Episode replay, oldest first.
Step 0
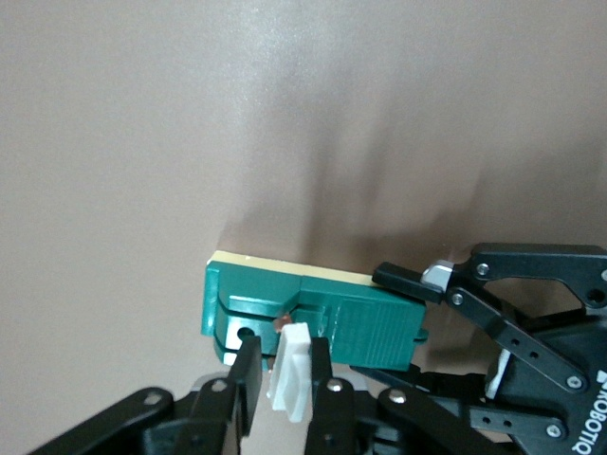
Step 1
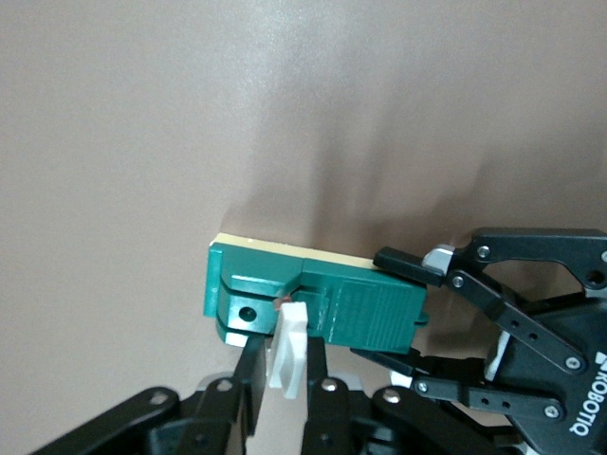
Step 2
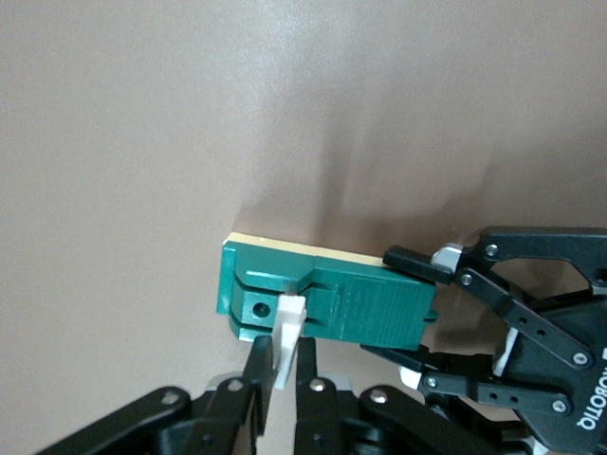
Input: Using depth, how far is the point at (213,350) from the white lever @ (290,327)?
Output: ~4.5 inches
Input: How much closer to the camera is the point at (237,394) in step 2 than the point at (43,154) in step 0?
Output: 3.6 inches
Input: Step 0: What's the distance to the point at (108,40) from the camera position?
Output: ~7.3 inches
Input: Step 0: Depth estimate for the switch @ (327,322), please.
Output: ~7.6 inches
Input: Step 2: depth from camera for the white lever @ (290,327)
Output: ~6.3 inches
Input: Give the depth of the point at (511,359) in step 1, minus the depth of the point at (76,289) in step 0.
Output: -2.2 inches
